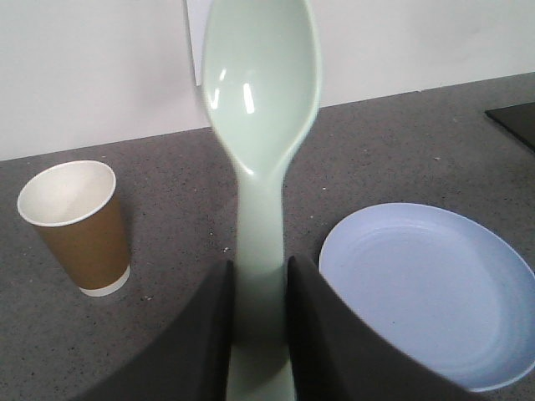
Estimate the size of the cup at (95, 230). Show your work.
Actual size ≈ 13.9 cm
Opposite edges: (48, 169), (129, 272)
Apparent size = √((129 − 48)² + (272 − 169)²) = 131 px
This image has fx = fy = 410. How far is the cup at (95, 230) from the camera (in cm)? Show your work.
Depth = focal length × actual size / apparent size = 410 × 13.9 / 131 = 43.5 cm
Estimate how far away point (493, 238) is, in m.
0.462
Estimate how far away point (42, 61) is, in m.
0.563
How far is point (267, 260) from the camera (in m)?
0.115
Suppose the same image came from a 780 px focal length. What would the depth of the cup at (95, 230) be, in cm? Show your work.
Depth = focal length × actual size / apparent size = 780 × 13.9 / 131 = 82.8 cm
